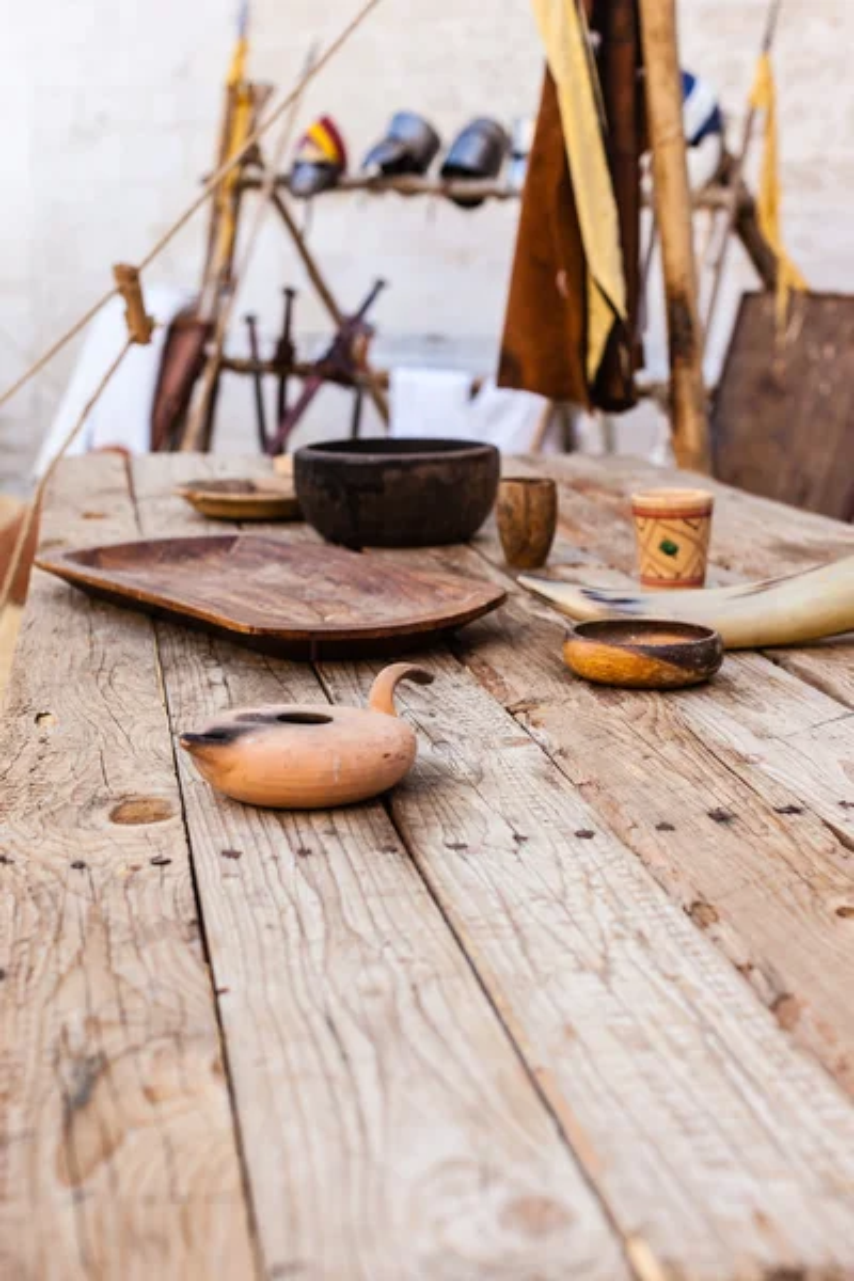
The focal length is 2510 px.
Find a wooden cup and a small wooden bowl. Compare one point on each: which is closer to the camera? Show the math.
Wooden cup: at (673, 536), depth ≈ 257.1 cm
Small wooden bowl: at (643, 654), depth ≈ 223.3 cm
Comparison: 223.3 < 257.1
Closer: small wooden bowl
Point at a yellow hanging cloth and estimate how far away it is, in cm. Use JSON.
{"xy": [773, 188], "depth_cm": 467.3}
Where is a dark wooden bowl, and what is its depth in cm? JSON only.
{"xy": [396, 489], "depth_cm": 281.4}
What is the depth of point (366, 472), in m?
2.795
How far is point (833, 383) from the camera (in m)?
4.720
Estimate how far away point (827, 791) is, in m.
1.987
